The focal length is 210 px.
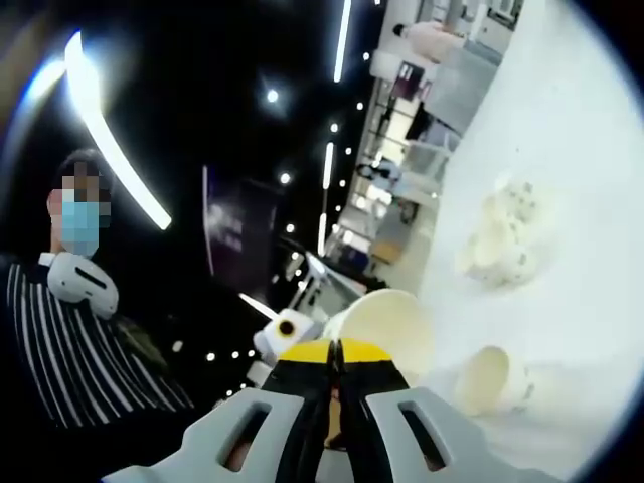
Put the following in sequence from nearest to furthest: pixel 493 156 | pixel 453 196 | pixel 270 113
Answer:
pixel 493 156 < pixel 453 196 < pixel 270 113

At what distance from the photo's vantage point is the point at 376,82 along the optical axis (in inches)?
170.45

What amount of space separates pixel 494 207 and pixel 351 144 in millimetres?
5799

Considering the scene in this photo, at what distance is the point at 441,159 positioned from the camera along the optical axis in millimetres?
1804

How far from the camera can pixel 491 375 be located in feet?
0.39

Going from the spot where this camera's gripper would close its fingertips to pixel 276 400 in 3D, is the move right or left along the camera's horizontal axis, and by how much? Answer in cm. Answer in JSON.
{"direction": "left", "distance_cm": 3.0}

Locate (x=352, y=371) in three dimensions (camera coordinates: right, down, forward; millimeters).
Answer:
(8, 52, 77)

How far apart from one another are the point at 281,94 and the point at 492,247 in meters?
3.38

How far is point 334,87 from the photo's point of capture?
338.7 cm

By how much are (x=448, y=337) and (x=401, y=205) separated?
5565 mm

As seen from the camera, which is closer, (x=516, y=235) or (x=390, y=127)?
(x=516, y=235)

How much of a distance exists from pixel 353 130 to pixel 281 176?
8.993 feet

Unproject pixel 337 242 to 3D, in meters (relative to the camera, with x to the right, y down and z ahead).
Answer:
(0.146, -0.084, 6.436)

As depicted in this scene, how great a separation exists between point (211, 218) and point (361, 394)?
2.787ft

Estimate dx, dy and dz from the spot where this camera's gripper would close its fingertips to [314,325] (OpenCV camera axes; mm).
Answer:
(-37, 59, 159)

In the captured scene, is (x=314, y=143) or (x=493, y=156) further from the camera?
(x=314, y=143)

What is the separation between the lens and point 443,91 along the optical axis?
74.8 centimetres

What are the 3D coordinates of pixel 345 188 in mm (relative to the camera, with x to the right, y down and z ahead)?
(380, -1654, 6149)

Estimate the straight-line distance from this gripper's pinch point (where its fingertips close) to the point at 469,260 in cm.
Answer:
26.0

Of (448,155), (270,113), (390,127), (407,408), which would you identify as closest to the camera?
(407,408)

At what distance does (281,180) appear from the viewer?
369.3 cm

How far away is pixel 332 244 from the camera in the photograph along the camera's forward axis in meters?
6.46

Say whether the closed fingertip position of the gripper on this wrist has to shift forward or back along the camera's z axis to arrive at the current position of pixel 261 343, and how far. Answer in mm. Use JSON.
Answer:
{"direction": "forward", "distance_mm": 146}

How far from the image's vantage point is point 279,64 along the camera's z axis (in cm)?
213.0

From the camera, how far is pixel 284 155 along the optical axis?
3.42 meters

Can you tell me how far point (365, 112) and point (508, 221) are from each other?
5.98 meters

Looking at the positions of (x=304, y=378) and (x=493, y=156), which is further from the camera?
(x=493, y=156)
